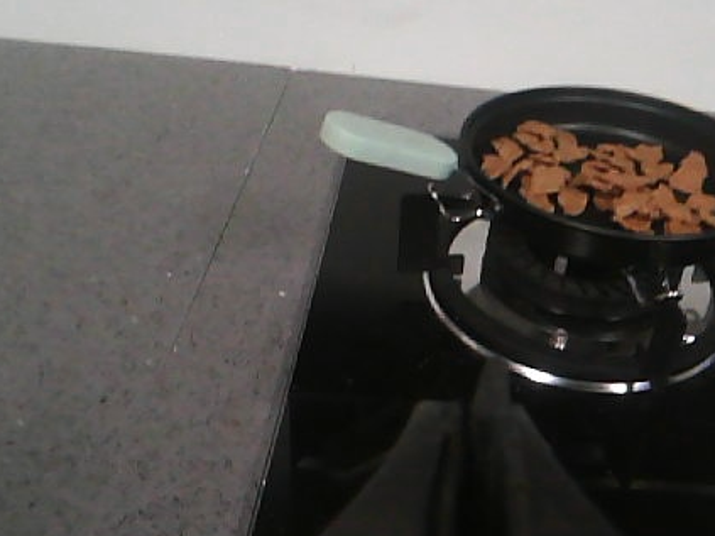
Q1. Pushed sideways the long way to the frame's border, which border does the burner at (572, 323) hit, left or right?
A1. left

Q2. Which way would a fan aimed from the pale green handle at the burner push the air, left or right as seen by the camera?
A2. right

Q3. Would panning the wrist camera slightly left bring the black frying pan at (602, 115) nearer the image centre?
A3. no

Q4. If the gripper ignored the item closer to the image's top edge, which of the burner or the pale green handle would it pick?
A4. the burner

